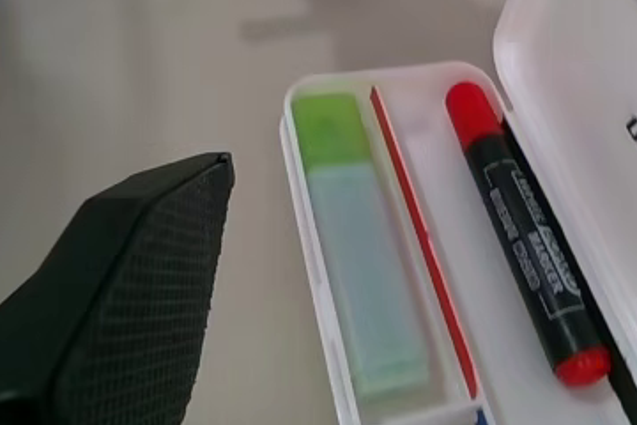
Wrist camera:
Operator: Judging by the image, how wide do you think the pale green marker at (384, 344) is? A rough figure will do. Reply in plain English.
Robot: Maybe 26 mm.
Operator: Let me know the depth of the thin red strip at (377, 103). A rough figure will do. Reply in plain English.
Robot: It's about 279 mm away.
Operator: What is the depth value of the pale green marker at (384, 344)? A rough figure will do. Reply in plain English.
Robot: Somewhere near 220 mm.
